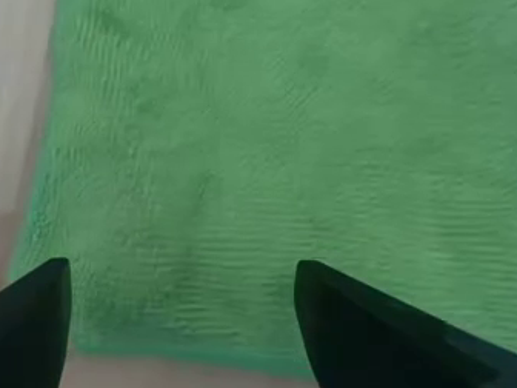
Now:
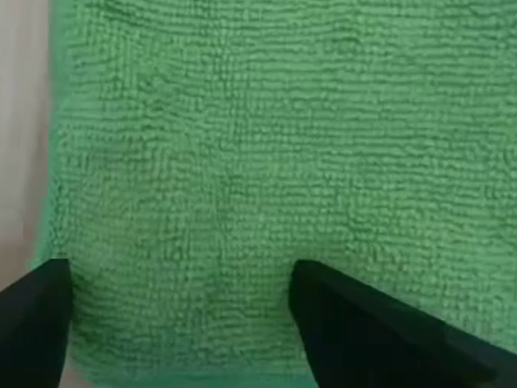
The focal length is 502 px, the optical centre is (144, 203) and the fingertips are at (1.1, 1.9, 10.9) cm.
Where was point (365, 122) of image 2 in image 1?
[330, 133]
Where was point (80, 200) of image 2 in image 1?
[65, 189]
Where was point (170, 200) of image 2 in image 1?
[147, 194]
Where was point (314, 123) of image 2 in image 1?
[284, 132]
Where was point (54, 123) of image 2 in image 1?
[48, 118]
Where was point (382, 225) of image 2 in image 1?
[340, 226]
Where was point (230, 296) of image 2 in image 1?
[196, 282]
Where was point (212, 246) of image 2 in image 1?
[183, 236]
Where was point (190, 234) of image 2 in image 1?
[163, 225]
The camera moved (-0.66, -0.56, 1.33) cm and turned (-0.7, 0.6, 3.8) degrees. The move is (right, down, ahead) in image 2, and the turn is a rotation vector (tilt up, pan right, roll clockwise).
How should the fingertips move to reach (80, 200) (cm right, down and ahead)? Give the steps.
In image 1: (65, 189)
Lens distortion: small
Without the rotation = (65, 189) rotated by (0.7, -0.6, -3.8) degrees = (59, 188)
Disparity in x = 59 - 80 = -21 px
Pixels from centre = 59 - 144 = -85 px
Depth = (focal length * move right - pixels from centre * move ahead) / disparity = (502 * (-0.66) - (-85) * 1.33) / (-21) = (-331.32 - (-113.05)) / (-21) = -218.27 / (-21) = 10.4 cm
Right of the camera = (x - centre x) * depth / focal length = (80 - 144) * 10.4 / 502 = -1.3 cm
Down from the camera = (y - centre y) * depth / focal length = (200 - 203) * 10.4 / 502 = -0.1 cm
Offset = (right, down, depth) - fingertips = (-1.3, -0.1, 10.4) - (1.1, 1.9, 10.9) = (-2.4, -2.0, -0.5) cm
If I closed now, would that point be between the fingertips? no
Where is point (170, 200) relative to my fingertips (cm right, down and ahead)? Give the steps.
In image 1: (147, 194)
Lens distortion: small
Without the rotation = (147, 194) rotated by (0.7, -0.6, -3.8) degrees = (141, 188)
Disparity in x = 141 - 170 = -29 px
Pixels from centre = 141 - 144 = -3 px
Depth = (focal length * move right - pixels from centre * move ahead) / disparity = (502 * (-0.66) - (-3) * 1.33) / (-29) = (-331.32 - (-3.99)) / (-29) = -327.33 / (-29) = 11.3 cm
Right of the camera = (x - centre x) * depth / focal length = (170 - 144) * 11.3 / 502 = 0.6 cm
Down from the camera = (y - centre y) * depth / focal length = (200 - 203) * 11.3 / 502 = -0.1 cm
Offset = (right, down, depth) - fingertips = (0.6, -0.1, 11.3) - (1.1, 1.9, 10.9) = (-0.5, -2.0, 0.4) cm
If I closed now, would that point be between the fingertips? maybe
